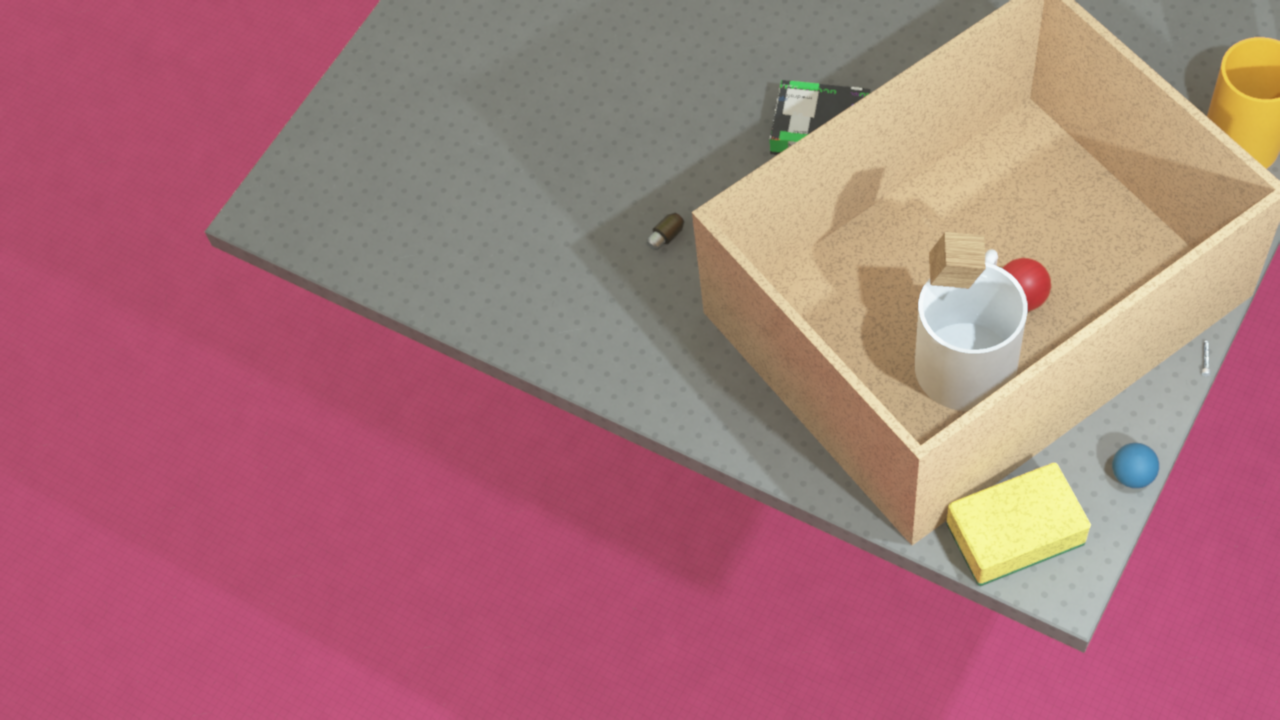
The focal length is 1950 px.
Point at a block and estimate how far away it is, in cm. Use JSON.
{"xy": [957, 260], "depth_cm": 163.7}
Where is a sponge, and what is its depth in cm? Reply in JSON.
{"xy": [1017, 524], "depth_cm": 163.8}
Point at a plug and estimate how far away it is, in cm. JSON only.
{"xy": [665, 231], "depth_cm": 183.6}
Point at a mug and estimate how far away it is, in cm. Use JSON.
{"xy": [970, 329], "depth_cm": 177.1}
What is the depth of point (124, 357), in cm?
292.0
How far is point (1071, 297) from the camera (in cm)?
178.3
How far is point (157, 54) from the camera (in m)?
3.20
